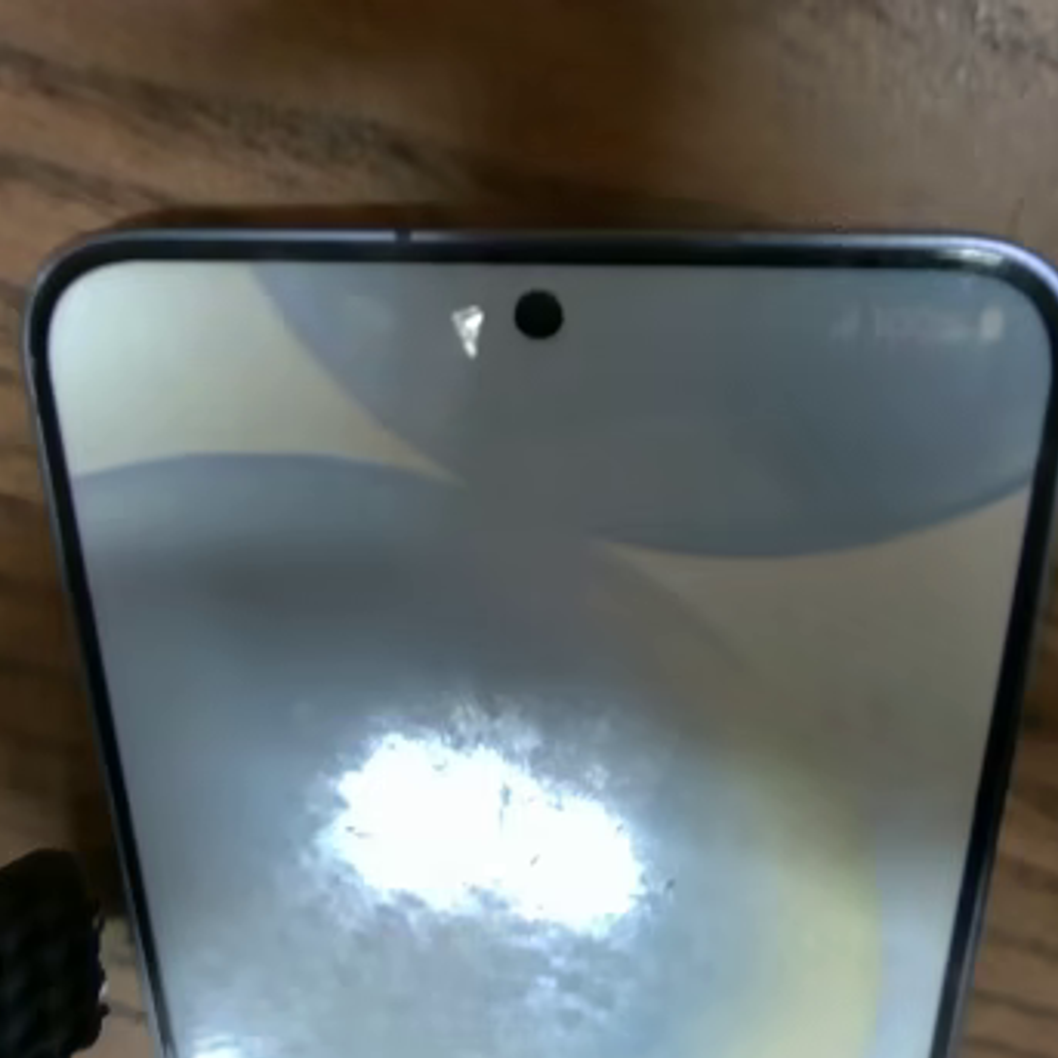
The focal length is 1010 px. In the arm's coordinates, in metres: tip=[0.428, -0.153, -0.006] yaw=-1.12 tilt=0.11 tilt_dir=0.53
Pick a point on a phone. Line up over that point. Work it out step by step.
Phone: at (556, 513)
Going straight down, the gripper lands at: (572, 912)
Offset right in the image ≈ -0.001 m
Offset up in the image ≈ 0.040 m
Image right, in the arm's axes = (cos(yaw), sin(yaw)) = (cos(-1.12), sin(-1.12)) = (0.436, -0.900)
Image up, in the arm's axes = (-sin(yaw), cos(yaw)) = (0.900, 0.436)
Move = offset right × image right + offset up × image up = -0.001 × (0.436, -0.900) + 0.040 × (0.900, 0.436) = (0.036, 0.018) m
Target = tip + move = (0.428, -0.153) + (0.036, 0.018) = (0.464, -0.135) m
Length of the move = √(0.036² + 0.018²) = 0.040 m
Lined up before moving (within 0.02 m)? 0.040 ≥ 0.02, so no
